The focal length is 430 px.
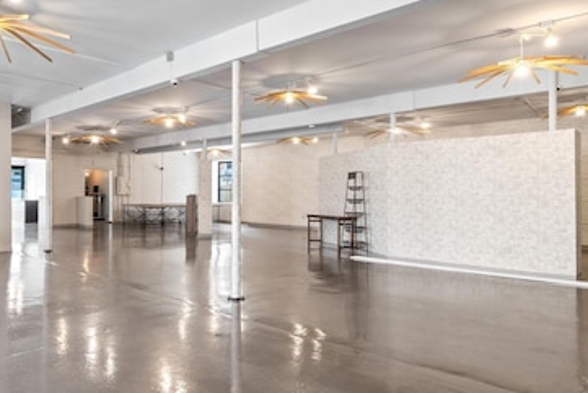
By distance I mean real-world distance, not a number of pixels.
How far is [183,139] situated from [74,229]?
5055mm

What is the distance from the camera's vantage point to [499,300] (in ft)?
19.5

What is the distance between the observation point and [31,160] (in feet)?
52.1

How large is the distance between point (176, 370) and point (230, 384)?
0.44m

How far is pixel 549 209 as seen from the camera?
7.48 meters

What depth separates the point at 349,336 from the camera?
13.5 ft

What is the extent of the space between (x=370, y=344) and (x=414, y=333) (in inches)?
25.5

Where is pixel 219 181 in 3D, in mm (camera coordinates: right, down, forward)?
(-3469, -671, 18718)

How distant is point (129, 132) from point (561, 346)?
13183mm

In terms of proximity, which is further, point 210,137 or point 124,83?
point 210,137

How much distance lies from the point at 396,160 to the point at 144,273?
5453mm

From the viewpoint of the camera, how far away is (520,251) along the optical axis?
304 inches

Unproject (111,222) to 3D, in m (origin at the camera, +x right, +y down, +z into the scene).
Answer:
(-7.35, 1.04, 16.04)

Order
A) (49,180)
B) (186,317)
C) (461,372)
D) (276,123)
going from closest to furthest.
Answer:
(461,372), (186,317), (49,180), (276,123)

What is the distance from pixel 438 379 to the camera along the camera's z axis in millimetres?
3332

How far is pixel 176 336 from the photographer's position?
379 cm

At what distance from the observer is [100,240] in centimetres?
1091

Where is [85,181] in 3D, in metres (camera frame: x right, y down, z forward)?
(-8.63, -0.60, 16.26)

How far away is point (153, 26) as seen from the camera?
5215 millimetres

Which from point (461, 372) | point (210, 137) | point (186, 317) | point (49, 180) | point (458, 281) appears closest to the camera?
point (461, 372)

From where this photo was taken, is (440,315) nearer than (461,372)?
No

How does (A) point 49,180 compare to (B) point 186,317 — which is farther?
(A) point 49,180

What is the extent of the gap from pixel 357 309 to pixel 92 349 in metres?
2.97
